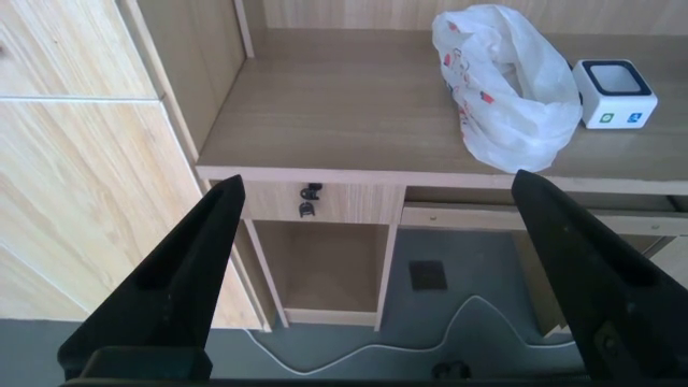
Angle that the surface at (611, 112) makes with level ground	80 degrees
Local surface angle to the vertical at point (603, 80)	83 degrees
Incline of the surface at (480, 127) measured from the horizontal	82 degrees
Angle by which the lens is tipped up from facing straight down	40 degrees
